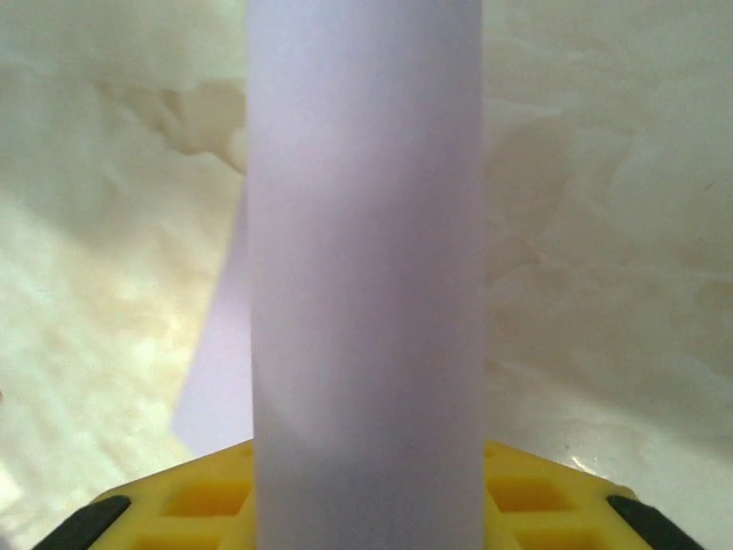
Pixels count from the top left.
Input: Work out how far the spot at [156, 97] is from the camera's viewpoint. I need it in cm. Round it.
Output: 16
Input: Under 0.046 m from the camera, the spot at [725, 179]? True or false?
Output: false
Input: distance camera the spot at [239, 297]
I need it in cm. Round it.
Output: 16
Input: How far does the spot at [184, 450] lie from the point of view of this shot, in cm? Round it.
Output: 18
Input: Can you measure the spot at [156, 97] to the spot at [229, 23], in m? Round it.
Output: 0.04
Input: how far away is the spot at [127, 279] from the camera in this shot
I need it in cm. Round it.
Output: 18
